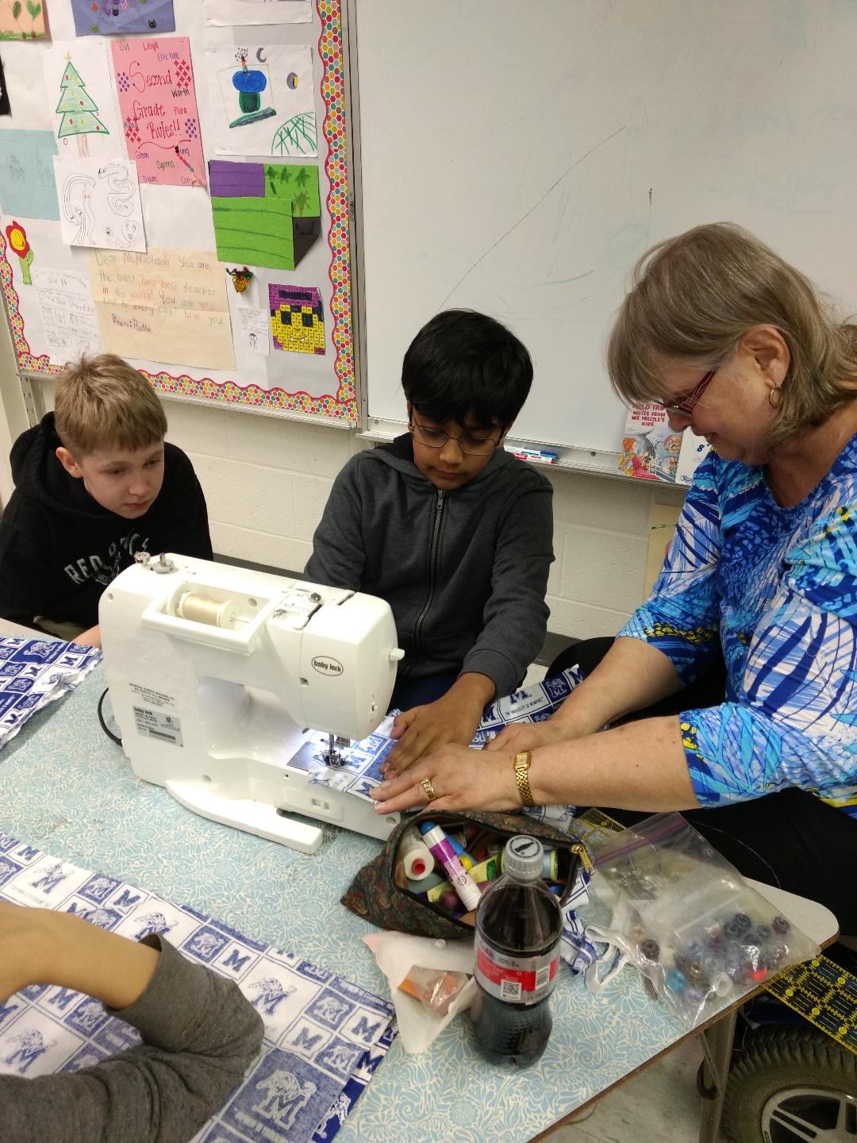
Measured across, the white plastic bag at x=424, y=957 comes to ten centimetres.
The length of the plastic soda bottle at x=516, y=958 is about nineteen centimetres.
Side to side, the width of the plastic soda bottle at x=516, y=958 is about seven centimetres.
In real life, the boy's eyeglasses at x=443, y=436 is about twelve centimetres long.
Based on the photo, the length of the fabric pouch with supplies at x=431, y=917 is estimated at twenty-three centimetres.
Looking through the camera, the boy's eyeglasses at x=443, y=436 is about one hundred thirty-three centimetres away.
